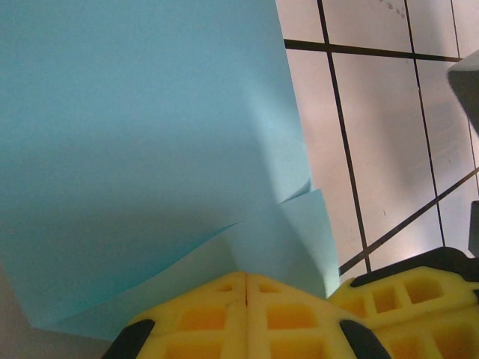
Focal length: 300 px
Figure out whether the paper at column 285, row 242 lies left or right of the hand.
right

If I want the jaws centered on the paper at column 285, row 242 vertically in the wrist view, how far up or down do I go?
up: 2 millimetres

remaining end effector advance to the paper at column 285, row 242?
21 millimetres

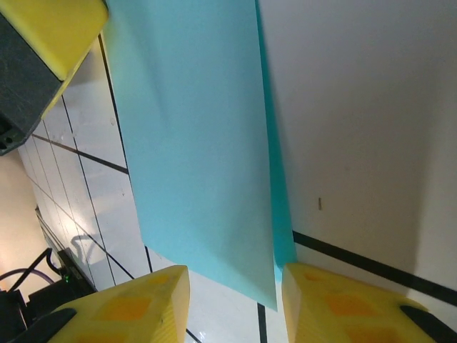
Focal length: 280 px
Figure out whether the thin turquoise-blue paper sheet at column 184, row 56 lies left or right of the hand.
left

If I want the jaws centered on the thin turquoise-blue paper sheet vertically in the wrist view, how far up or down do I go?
up: 65 millimetres

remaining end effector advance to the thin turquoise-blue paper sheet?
40 millimetres

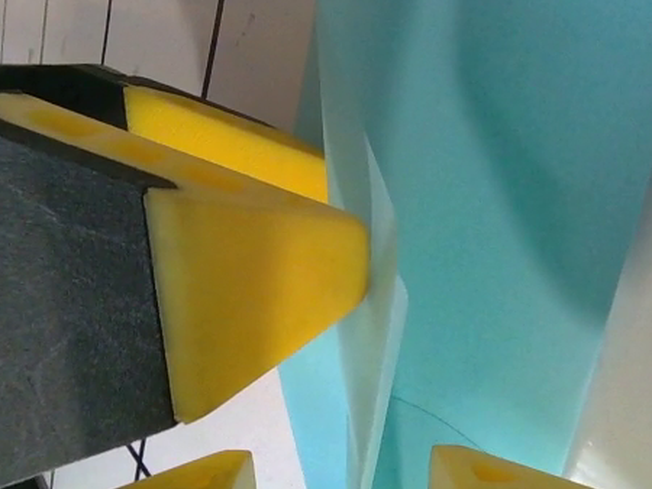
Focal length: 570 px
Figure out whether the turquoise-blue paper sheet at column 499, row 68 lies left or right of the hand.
right

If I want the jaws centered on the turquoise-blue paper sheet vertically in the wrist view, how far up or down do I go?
up: 57 millimetres

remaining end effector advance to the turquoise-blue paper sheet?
50 millimetres

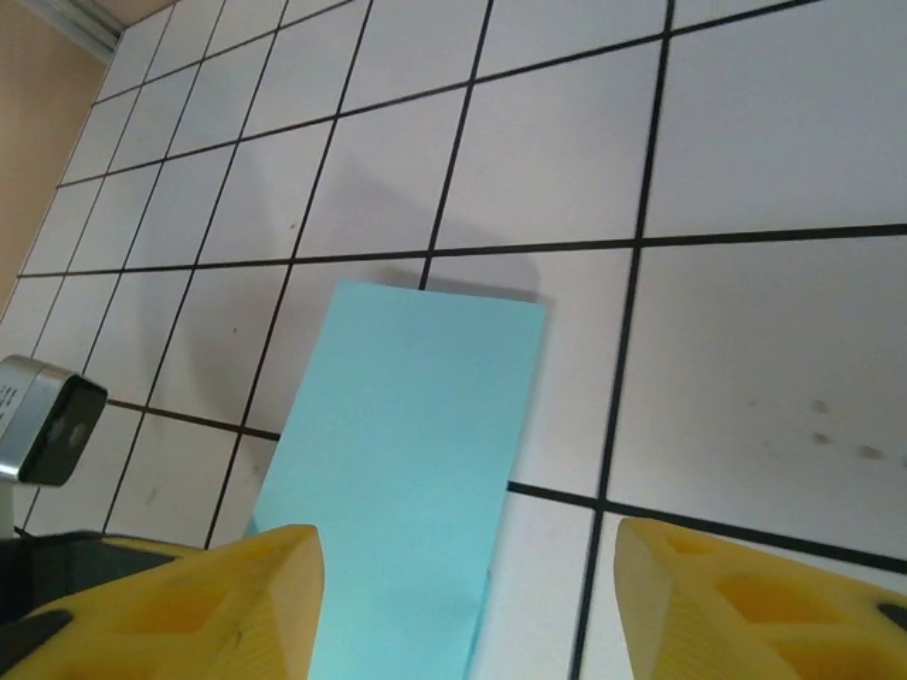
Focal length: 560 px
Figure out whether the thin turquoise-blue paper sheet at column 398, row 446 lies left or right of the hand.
left

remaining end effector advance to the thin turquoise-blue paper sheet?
118 millimetres

